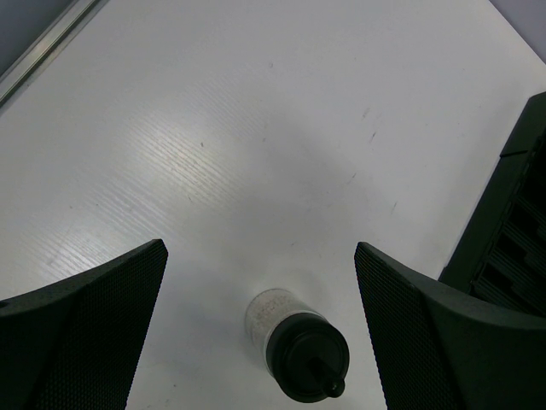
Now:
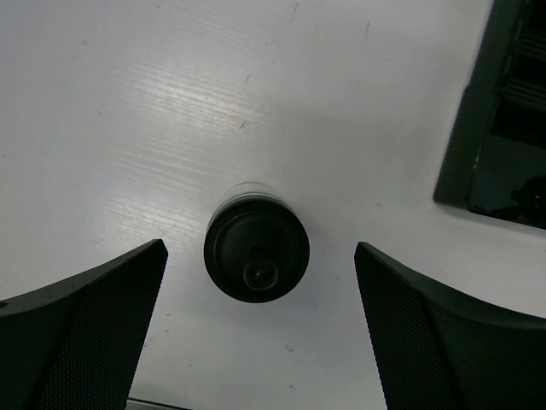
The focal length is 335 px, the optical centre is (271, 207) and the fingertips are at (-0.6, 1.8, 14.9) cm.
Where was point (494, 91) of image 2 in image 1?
[468, 281]
